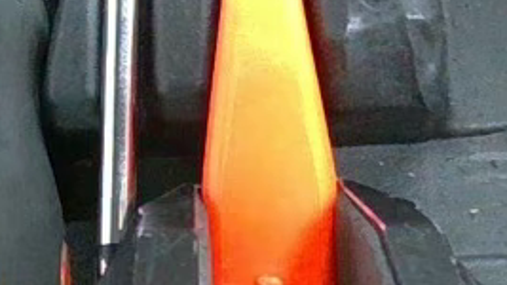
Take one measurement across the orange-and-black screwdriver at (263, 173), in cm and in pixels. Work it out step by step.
Physical size ≈ 1.5 cm
Opposite edges: (203, 175), (332, 172)
Size in the image = √((332 - 203)² + (175 - 172)²) = 129 px
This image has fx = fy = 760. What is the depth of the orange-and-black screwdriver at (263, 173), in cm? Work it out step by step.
Depth = focal length · physical size / size in the image = 760 · 1.5 / 129 = 8.8 cm
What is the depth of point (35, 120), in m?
0.098
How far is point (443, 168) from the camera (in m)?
0.108
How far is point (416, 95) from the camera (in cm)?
9.1
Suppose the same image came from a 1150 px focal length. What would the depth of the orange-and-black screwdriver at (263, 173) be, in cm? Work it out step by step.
Depth = focal length · physical size / size in the image = 1150 · 1.5 / 129 = 13.4 cm
